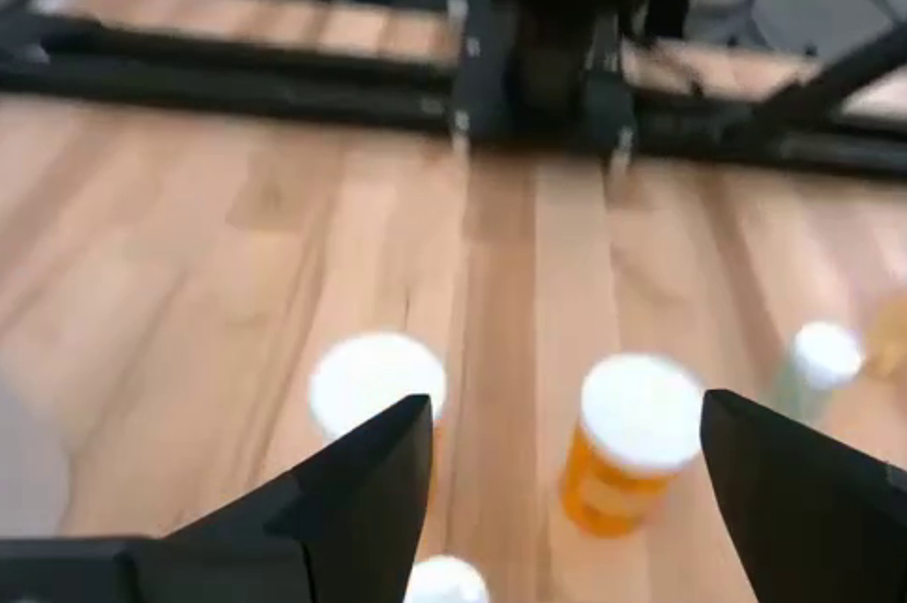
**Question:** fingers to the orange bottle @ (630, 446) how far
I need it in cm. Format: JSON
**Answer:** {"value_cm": 9.2}

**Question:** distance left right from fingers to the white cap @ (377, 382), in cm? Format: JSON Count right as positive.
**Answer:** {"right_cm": -5.3}

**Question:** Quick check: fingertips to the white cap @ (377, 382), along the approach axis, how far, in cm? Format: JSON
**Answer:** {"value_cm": 8.3}

